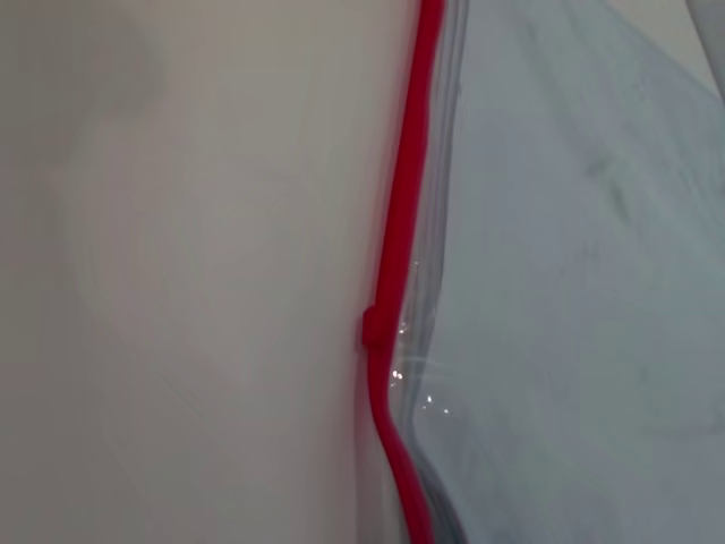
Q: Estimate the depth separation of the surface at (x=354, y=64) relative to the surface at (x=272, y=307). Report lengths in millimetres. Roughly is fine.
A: 47 mm.
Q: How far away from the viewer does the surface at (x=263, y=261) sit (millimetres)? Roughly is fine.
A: 180 mm.
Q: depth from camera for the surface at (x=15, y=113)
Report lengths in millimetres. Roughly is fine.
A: 158 mm.
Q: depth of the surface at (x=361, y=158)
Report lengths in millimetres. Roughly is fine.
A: 213 mm.
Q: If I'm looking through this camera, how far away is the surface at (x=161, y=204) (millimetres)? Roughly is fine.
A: 170 mm.
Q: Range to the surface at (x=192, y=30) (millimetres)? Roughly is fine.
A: 191 mm.
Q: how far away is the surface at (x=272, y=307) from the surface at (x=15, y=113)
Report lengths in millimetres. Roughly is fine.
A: 74 mm.
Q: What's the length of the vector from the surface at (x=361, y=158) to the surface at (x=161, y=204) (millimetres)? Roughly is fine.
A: 68 mm.
